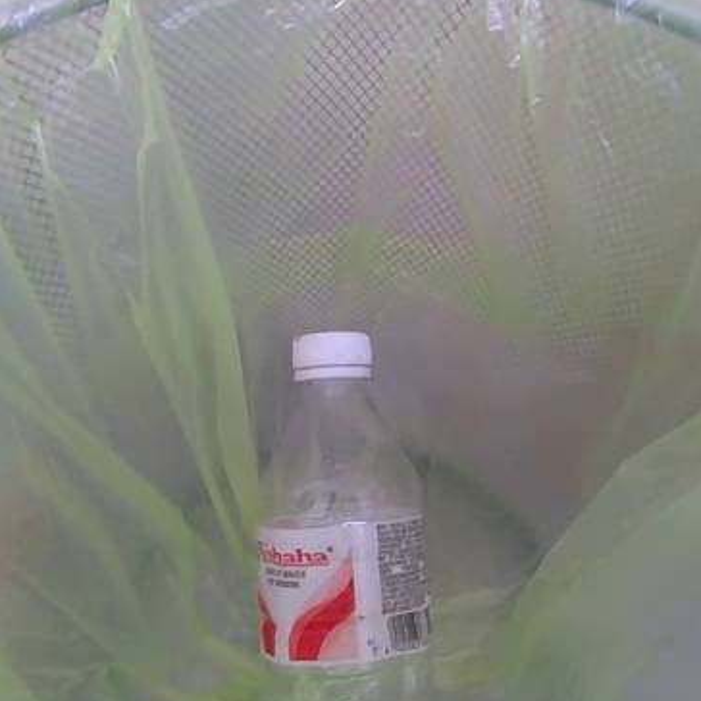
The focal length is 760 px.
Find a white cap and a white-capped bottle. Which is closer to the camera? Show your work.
White cap: at (332, 355), depth ≈ 29.6 cm
White-capped bottle: at (341, 534), depth ≈ 26.5 cm
Depths: 26.5 < 29.6
Answer: white-capped bottle
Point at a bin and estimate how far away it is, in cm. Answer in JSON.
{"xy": [632, 235], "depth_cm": 21.5}
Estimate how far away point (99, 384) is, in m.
0.233
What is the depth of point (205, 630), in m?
0.307
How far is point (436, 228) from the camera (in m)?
0.253
